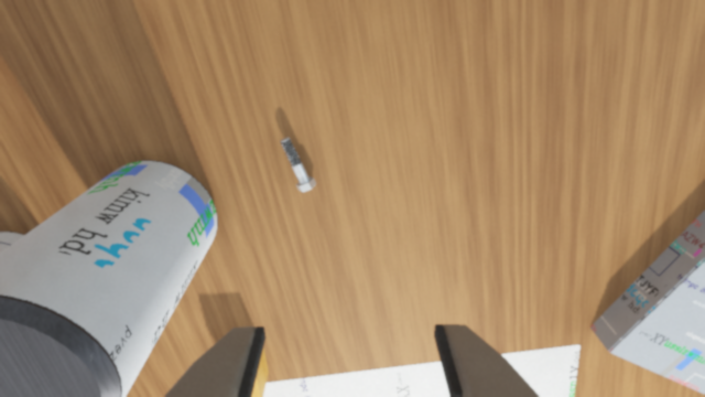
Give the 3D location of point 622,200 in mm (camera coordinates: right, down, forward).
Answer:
(159, 1, 241)

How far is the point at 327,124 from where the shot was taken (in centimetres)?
21.9

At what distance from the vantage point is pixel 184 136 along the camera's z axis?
220mm

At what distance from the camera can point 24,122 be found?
216 millimetres

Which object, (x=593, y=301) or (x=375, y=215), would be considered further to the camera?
(x=593, y=301)

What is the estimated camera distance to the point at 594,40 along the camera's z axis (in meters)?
0.203

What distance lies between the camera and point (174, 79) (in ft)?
0.682

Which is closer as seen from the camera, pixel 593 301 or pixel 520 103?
pixel 520 103

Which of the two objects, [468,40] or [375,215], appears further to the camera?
[375,215]

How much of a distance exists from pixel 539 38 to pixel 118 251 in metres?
0.211

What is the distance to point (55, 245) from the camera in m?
0.144

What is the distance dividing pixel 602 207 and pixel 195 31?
0.802 feet

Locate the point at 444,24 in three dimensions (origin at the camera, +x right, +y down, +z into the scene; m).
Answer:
(0.045, -0.084, 0.199)

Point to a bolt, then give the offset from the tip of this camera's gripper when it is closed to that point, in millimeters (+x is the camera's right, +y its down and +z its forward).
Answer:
(297,167), offset (-29, -51, 116)

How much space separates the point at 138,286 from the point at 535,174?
20.6cm

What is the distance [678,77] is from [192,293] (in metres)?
0.303

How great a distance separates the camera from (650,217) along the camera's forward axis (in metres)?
0.247

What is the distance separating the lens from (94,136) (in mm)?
219

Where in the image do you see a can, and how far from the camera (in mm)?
(100, 282), 140 mm
